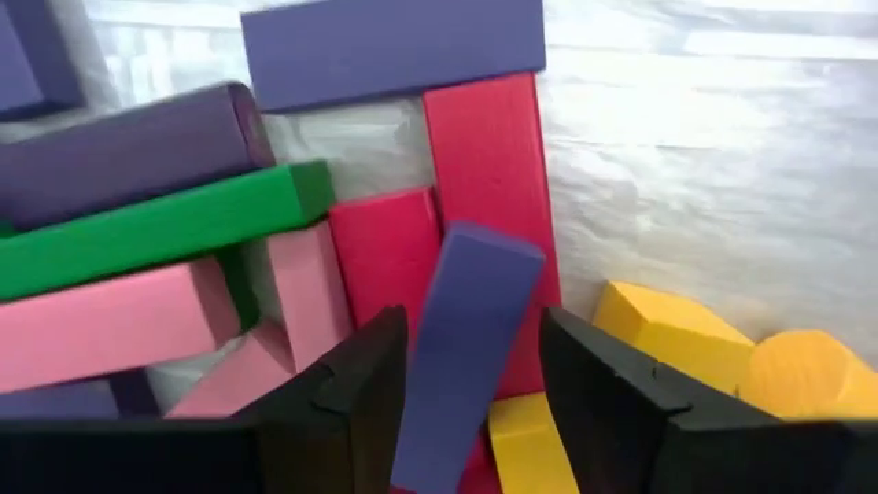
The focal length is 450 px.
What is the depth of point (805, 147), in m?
0.128
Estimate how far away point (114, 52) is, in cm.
13.2
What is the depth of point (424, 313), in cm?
12.1
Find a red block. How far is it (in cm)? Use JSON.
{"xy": [489, 179], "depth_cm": 12.0}
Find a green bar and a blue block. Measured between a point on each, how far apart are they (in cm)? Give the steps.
Green bar: at (157, 235), depth: about 11.4 cm
Blue block: at (464, 349), depth: about 12.2 cm
Difference across the image: about 8.6 cm
Depth difference = 12.2 - 11.4 = 0.8 cm
Total distance = sqrt(difference across the image^2 + depth difference^2) = sqrt(8.6^2 + 0.8^2) = 8.6 cm
